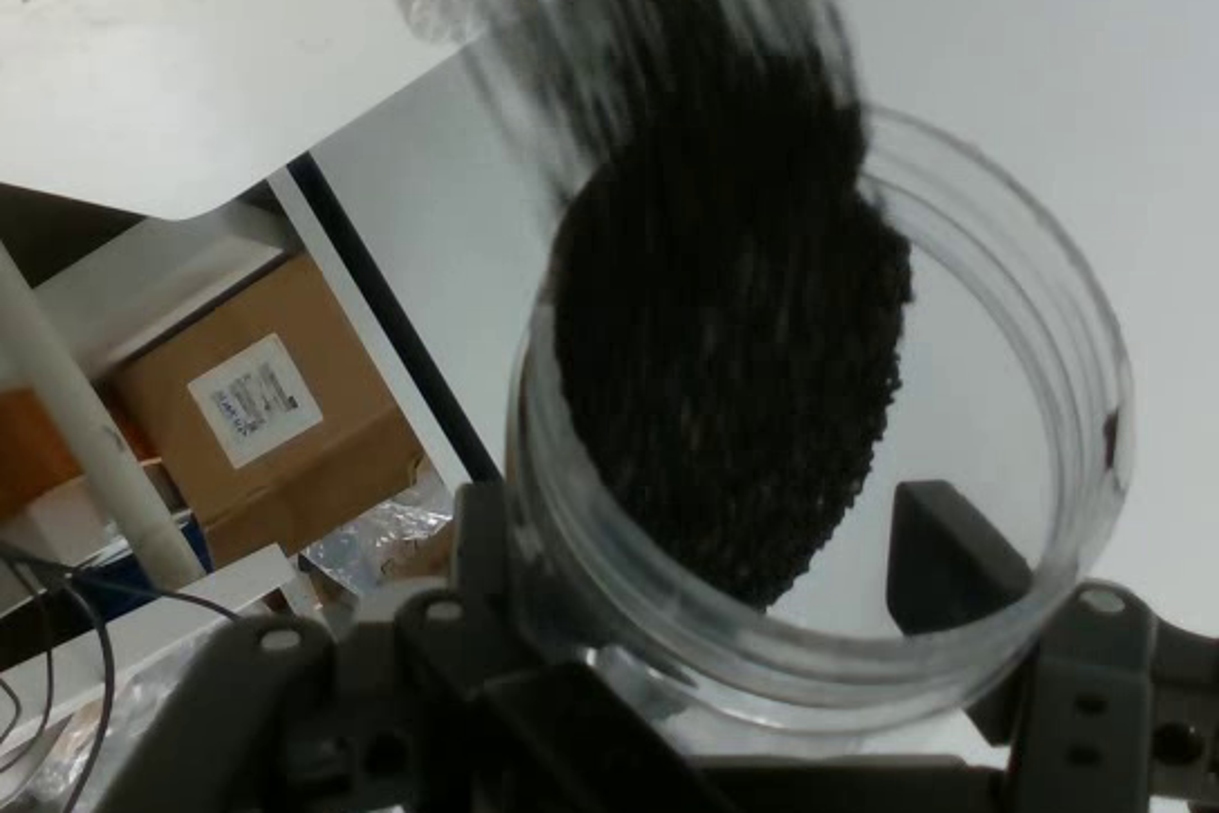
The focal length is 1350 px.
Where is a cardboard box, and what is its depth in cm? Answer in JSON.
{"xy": [245, 413], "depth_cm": 125.5}
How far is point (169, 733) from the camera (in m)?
0.120
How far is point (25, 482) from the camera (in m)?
1.117
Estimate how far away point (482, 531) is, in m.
0.167
